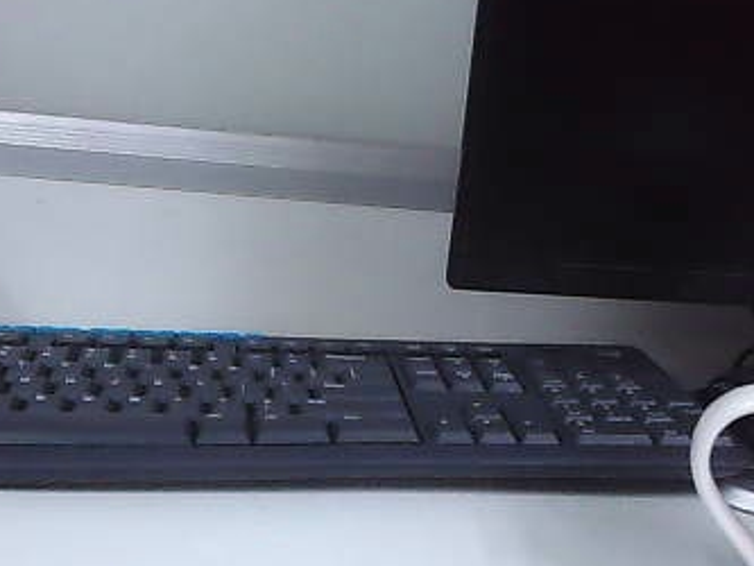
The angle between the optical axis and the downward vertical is 72°.
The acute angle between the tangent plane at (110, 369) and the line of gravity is 88°.
